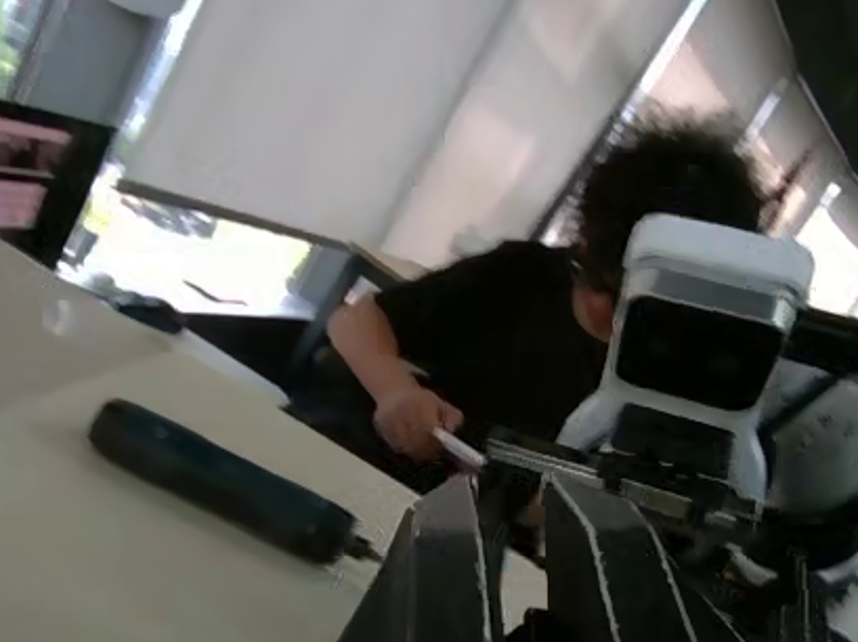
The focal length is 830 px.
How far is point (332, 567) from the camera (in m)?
0.540
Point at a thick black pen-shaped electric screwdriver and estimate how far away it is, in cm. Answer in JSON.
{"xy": [158, 450], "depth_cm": 49.7}
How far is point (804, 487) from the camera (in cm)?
30.3
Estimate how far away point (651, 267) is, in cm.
22.4
